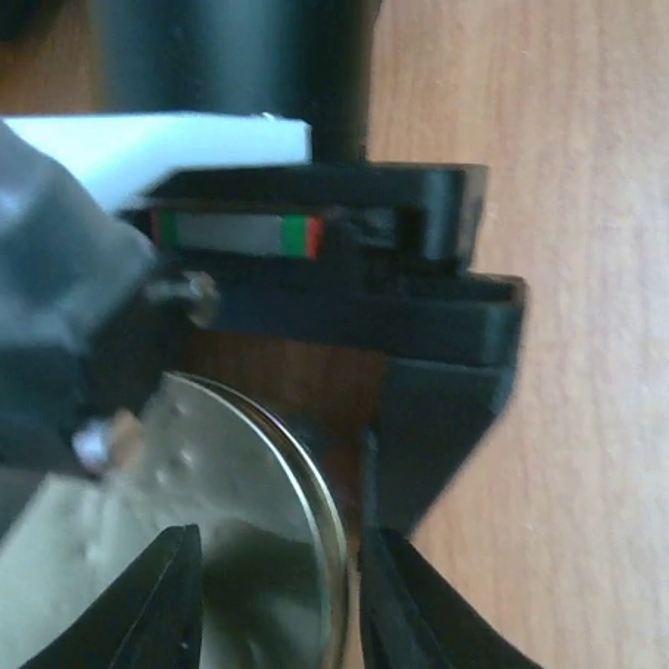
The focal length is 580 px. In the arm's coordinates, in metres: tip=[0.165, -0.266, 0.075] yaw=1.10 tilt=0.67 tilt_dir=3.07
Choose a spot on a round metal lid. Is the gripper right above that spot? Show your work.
Round metal lid: at (221, 467)
Going straight down, the gripper lands at: (284, 564)
Gap right in the picture ≈ -0.011 m
Gap up in the picture ≈ 0.016 m
Picture right, in the arm's axes = (cos(yaw), sin(yaw)) = (cos(1.10), sin(1.10)) = (0.454, 0.891)
Picture up, in the arm's axes = (-sin(yaw), cos(yaw)) = (-0.891, 0.454)
Move = gap right × picture right + gap up × picture up = -0.011 × (0.454, 0.891) + 0.016 × (-0.891, 0.454) = (-0.019, -0.003) m
Goal = tip + move = (0.165, -0.266) + (-0.019, -0.003) = (0.146, -0.269) m
Distance to move = √((-0.019)² + (-0.003)²) = 0.019 m
Lined up (within 0.02 m)? 0.019 < 0.02, so yes
